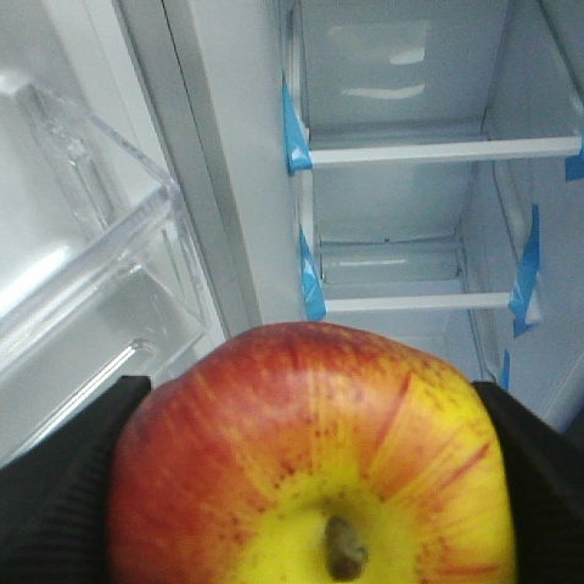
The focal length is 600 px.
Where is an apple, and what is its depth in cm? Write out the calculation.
Location: (316, 453)
Edge pixels: (114, 453), (500, 453)
Size in the image = 500 − 114 = 386 px
Actual size ≈ 5.9 cm
Depth = focal length × actual size ÷ size in the image = 600 × 5.9 ÷ 386 = 9.2 cm
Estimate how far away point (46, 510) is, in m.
0.072
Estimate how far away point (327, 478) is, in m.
0.087
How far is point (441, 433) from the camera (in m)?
0.086
